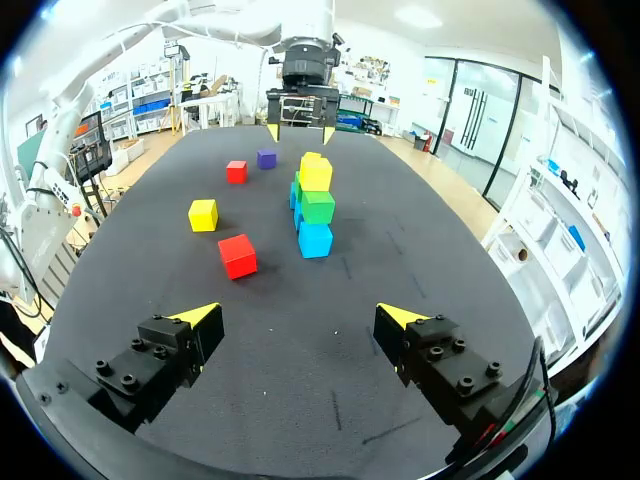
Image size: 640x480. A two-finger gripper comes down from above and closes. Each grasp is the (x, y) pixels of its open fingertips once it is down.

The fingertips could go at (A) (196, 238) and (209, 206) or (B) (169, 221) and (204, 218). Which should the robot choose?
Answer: A

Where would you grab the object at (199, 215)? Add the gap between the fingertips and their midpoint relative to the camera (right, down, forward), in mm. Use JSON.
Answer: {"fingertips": [[187, 221], [224, 220]], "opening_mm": 53, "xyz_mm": [-132, -15, 254]}

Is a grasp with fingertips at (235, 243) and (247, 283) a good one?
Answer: Yes

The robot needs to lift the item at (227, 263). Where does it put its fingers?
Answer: [[214, 270], [260, 254]]

